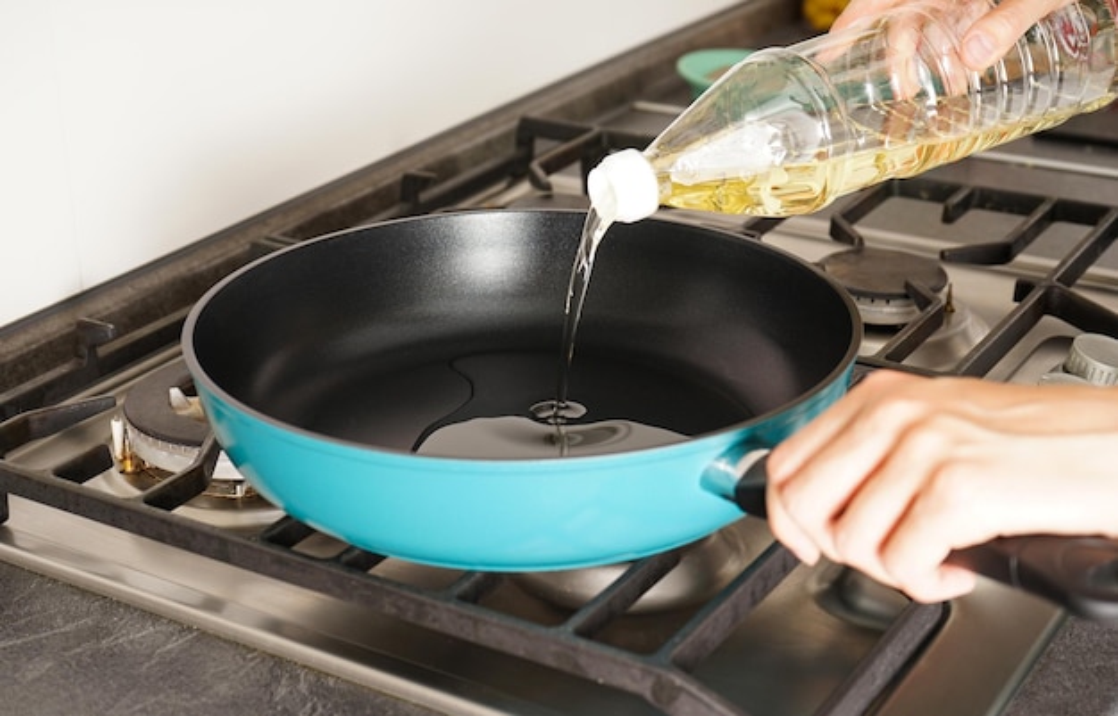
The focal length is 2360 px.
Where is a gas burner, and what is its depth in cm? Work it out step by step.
Location: (170, 436)
Edges: (129, 390), (225, 502)
Span in the image = sqrt((225 - 129)**2 + (502 - 390)**2) = 148 px
Physical span ~ 6.6 cm
Depth = focal length * physical span / span in the image = 2360 * 6.6 / 148 = 105.2 cm
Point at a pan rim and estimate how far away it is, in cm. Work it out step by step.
Location: (513, 461)
Edges: (186, 359), (851, 359)
Span in the image = 851 - 186 = 665 px
Physical span ~ 25.6 cm
Depth = focal length * physical span / span in the image = 2360 * 25.6 / 665 = 90.9 cm
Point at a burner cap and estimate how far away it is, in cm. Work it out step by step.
Location: (883, 272)
Edges: (820, 266), (945, 277)
Span in the image = sqrt((945 - 820)**2 + (277 - 266)**2) = 125 px
Physical span ~ 6.4 cm
Depth = focal length * physical span / span in the image = 2360 * 6.4 / 125 = 120.8 cm
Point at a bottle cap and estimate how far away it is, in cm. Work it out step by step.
Location: (624, 188)
Edges: (600, 163), (650, 215)
Span in the image = sqrt((650 - 600)**2 + (215 - 163)**2) = 72 px
Physical span ~ 3.0 cm
Depth = focal length * physical span / span in the image = 2360 * 3.0 / 72 = 98.3 cm
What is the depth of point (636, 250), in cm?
110.7
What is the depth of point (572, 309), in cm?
108.4
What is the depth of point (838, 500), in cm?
84.3
